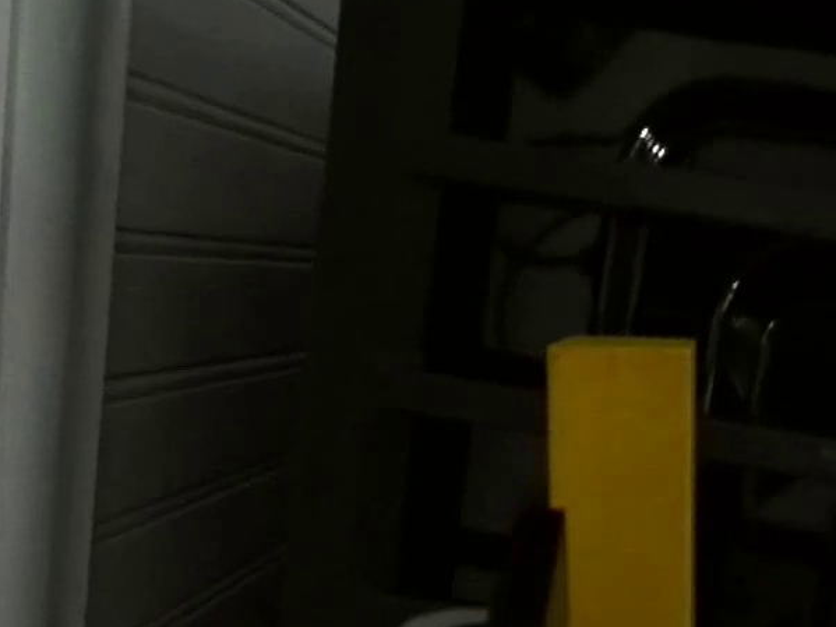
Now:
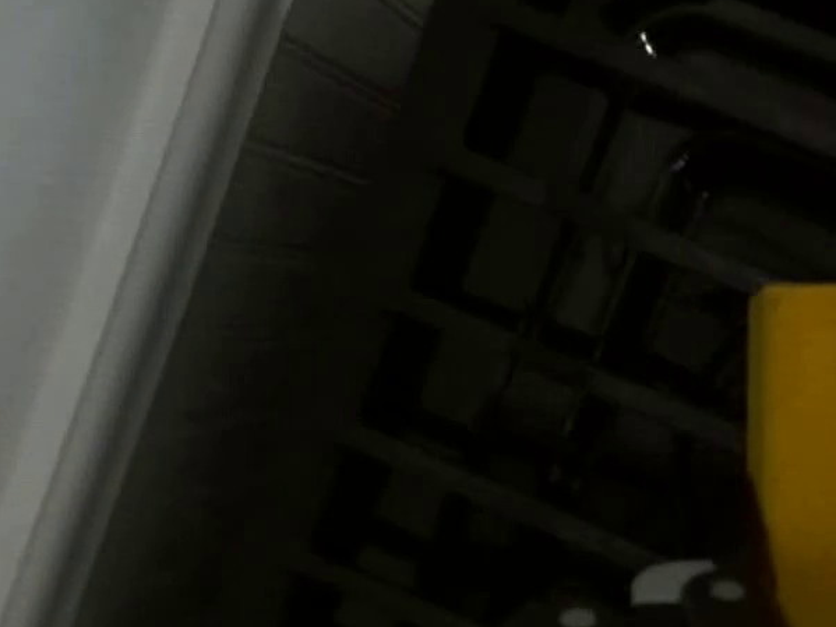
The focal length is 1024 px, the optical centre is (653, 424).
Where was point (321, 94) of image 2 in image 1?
[200, 283]
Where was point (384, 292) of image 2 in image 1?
[364, 613]
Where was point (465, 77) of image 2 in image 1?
[408, 271]
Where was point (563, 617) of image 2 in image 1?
on the gripper
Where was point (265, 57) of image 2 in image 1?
[107, 273]
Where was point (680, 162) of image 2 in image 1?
[739, 299]
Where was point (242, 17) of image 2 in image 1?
[52, 238]
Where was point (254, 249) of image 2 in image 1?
[162, 511]
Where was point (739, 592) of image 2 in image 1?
on the gripper
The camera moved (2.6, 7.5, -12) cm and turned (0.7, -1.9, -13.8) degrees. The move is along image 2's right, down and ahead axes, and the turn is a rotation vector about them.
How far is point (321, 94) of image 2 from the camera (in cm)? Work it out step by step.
In image 1: (200, 283)
Lens distortion: small
Corrected for the turn = (200, 283) rotated by (-0.7, 1.9, 13.8) degrees = (285, 199)
Parallax in y = 199 − 94 = 105 px
Pixels from centre = 199 − 424 = -225 px
Depth = (focal length × move down − pixels from centre × move ahead) ÷ parallax = (1024 × 7.5 − (-225) × (-12)) ÷ 105 = (7680 − 2700) ÷ 105 = 4980 ÷ 105 = 47.4 cm
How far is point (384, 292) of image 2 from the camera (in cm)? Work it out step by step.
In image 1: (364, 613)
Lens distortion: small
Corrected for the turn = (364, 613) rotated by (-0.7, 1.9, 13.8) degrees = (362, 554)
Parallax in y = 554 − 292 = 262 px
Pixels from centre = 554 − 424 = 130 px
Depth = (focal length × move down − pixels from centre × move ahead) ÷ parallax = (1024 × 7.5 − 130 × (-12)) ÷ 262 = (7680 − (-1560)) ÷ 262 = 9240 ÷ 262 = 35.3 cm
